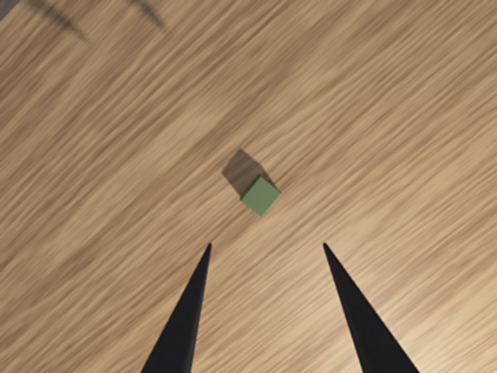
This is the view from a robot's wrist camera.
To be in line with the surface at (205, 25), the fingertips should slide 59 mm to the left.
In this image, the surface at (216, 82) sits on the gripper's left.
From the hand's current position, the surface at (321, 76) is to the right.
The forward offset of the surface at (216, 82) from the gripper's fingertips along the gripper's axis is 163 mm.
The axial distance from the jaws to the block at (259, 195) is 87 mm.
